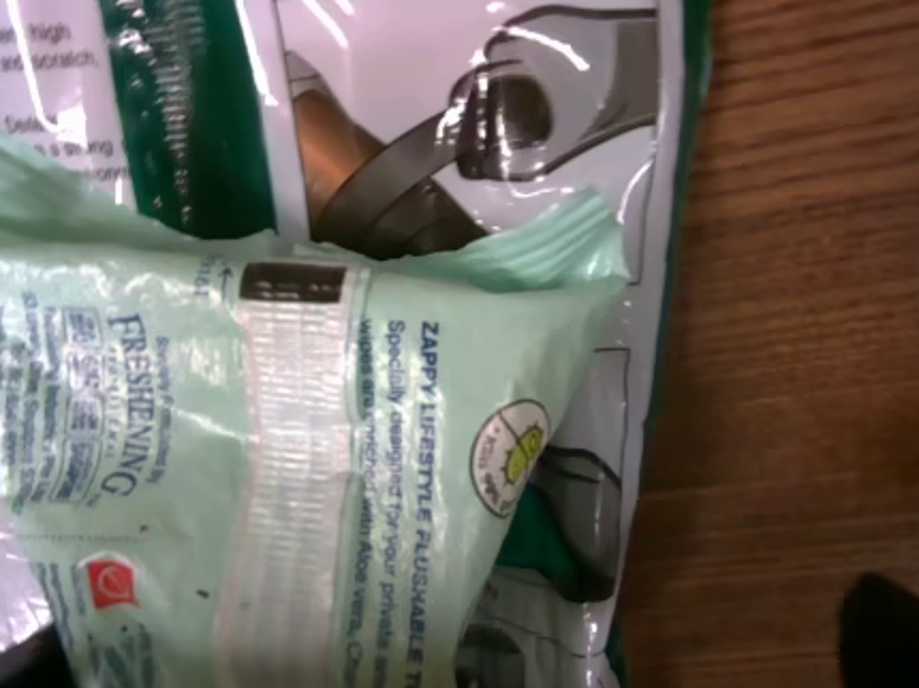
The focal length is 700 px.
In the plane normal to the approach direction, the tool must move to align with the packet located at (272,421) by 2.3 cm to the left and 3.6 cm up.
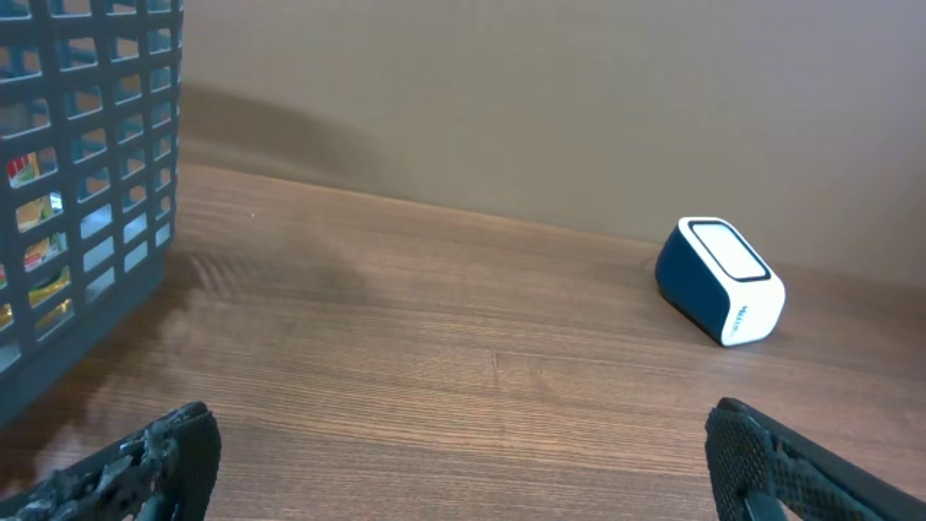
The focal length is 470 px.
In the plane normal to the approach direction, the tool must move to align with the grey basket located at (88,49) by 19.7 cm to the left and 6.5 cm up.
